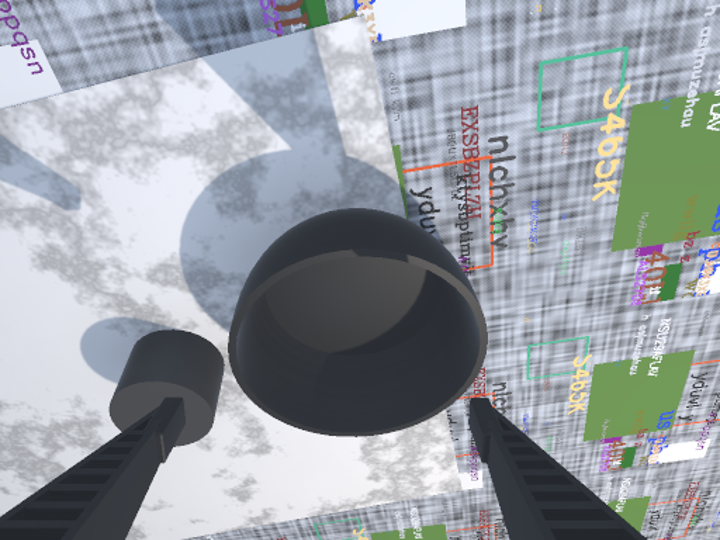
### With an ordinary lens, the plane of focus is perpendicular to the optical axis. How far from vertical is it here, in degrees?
54°

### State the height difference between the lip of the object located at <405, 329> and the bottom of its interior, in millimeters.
44 mm

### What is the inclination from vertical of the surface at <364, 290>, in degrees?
90°

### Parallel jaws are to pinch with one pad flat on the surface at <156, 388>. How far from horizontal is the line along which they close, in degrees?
89°

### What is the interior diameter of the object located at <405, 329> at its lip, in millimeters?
102 mm

